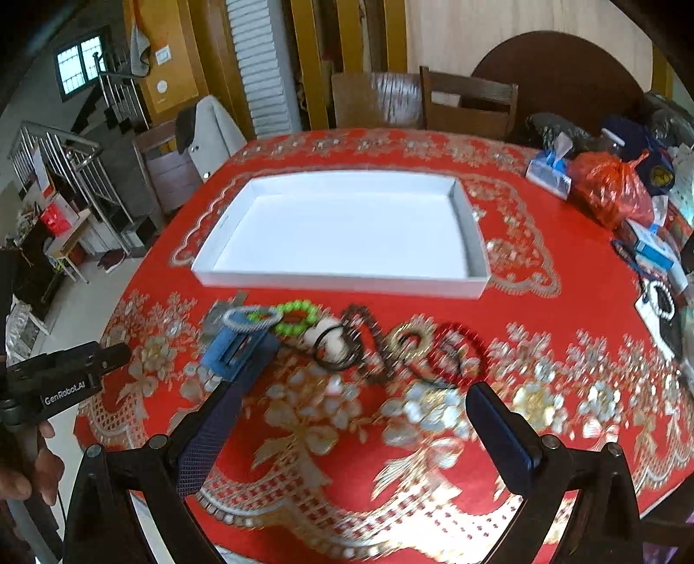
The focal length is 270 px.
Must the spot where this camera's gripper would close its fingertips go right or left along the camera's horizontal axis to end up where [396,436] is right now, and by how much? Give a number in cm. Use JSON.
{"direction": "right", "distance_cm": 3.7}

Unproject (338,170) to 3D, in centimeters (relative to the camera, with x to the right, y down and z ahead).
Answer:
(-2.2, -25.6, 45.2)

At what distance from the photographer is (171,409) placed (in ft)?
0.718

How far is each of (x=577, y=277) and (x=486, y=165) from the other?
1.031 ft

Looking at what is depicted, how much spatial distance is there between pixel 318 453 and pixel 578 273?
401 mm

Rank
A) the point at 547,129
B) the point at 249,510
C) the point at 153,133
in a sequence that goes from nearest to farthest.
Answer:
the point at 249,510 → the point at 547,129 → the point at 153,133

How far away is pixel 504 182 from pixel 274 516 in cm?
60.0

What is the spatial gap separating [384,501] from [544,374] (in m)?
0.193

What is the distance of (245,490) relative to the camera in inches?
6.96

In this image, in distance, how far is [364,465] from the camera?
0.615 feet

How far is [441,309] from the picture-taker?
10.41 inches

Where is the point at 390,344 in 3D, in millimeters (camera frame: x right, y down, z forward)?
(37, 34, 246)

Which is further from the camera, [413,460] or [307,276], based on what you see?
[307,276]

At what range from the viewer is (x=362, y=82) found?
0.762m

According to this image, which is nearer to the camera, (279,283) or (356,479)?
(356,479)

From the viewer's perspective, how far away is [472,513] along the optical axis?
152 mm

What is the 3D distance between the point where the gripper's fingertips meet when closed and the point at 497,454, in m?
0.077

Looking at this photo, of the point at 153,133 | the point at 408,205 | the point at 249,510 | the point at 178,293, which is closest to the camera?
the point at 249,510

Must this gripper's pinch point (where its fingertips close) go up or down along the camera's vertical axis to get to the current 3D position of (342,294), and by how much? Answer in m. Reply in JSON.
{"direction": "up", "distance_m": 0.051}

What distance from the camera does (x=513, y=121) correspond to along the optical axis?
711 mm

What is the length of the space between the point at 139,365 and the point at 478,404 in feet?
1.146

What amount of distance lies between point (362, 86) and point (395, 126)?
0.217 meters

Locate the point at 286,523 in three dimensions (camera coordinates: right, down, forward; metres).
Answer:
(-0.051, 0.174, 0.160)

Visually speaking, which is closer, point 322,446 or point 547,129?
point 322,446

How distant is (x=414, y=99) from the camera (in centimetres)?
77.1

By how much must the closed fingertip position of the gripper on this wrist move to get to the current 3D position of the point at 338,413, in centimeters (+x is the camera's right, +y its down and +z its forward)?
(-1.1, 5.2, 8.5)

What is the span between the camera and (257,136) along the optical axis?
102.9 centimetres
